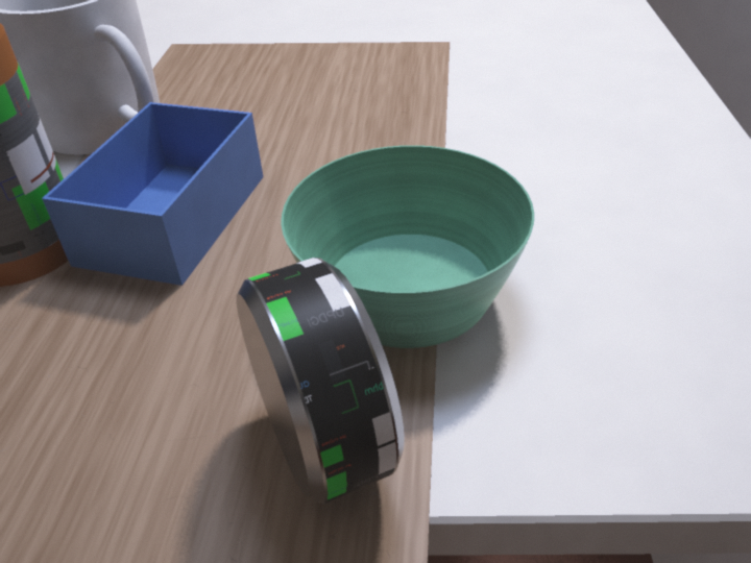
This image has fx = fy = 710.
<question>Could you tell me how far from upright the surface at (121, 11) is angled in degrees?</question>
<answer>0°</answer>
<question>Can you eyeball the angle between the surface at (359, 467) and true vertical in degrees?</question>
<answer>1°</answer>
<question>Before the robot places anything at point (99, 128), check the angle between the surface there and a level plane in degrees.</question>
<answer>87°</answer>
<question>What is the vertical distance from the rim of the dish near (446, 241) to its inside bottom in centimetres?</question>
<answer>4.6 cm</answer>
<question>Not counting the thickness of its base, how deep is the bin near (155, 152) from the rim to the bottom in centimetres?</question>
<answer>4.3 cm</answer>
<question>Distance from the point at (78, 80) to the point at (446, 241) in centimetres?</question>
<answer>25.6 cm</answer>
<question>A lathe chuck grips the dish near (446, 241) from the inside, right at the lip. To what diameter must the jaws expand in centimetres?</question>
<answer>11.4 cm</answer>
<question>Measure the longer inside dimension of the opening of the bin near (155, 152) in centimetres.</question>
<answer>10.3 cm</answer>
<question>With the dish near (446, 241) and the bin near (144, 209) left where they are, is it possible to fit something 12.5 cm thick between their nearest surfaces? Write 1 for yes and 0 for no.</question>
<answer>0</answer>
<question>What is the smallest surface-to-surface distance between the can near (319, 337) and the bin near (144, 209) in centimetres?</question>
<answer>8.8 cm</answer>
